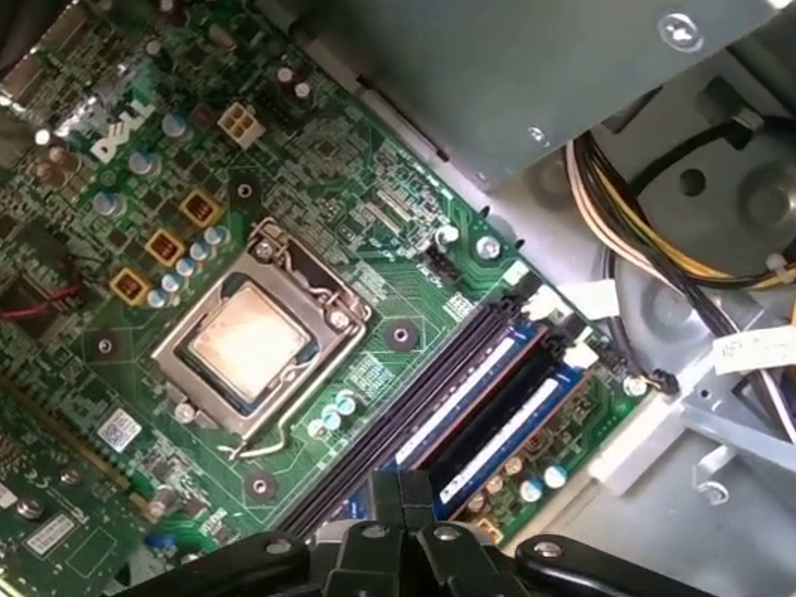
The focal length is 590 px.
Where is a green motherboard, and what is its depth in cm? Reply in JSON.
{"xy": [270, 267], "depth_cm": 20.6}
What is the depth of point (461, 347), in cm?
20.6
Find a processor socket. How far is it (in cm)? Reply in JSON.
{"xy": [264, 338], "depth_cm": 20.6}
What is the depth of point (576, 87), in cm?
11.1
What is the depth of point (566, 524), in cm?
23.2
